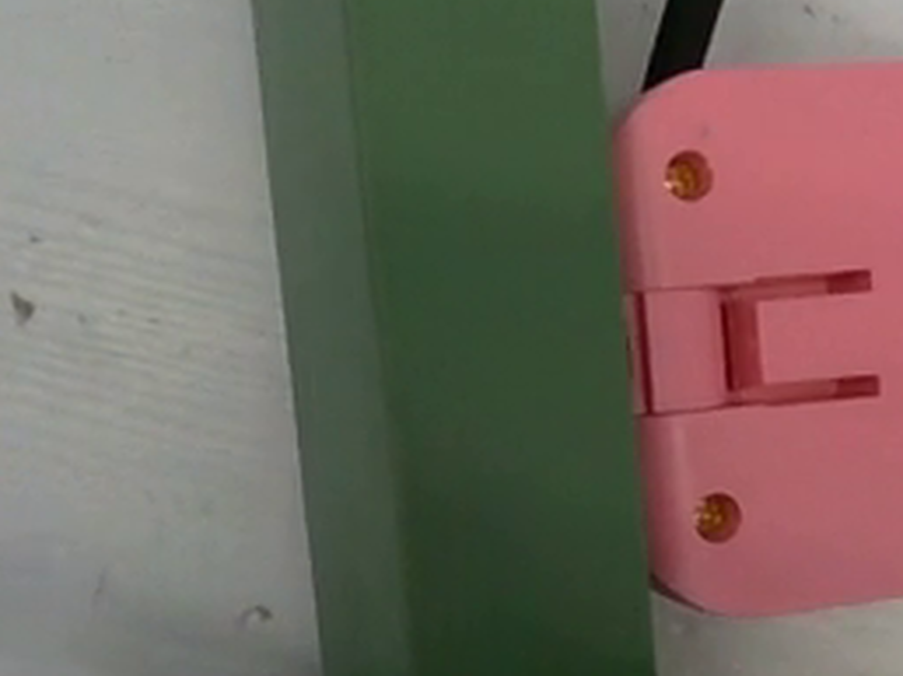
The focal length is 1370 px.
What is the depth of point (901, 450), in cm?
16.4
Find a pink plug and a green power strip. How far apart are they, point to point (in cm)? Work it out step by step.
Pink plug: at (834, 229), depth ≈ 16.0 cm
Green power strip: at (435, 124), depth ≈ 13.8 cm
Offset across the image ≈ 4.6 cm
Depth offset = 16.0 − 13.8 = 2.2 cm
Straight-line distance = √(offset across the image² + depth offset²) = √(4.6² + 2.2²) = 5.1 cm
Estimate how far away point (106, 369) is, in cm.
20.0
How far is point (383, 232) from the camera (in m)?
0.14
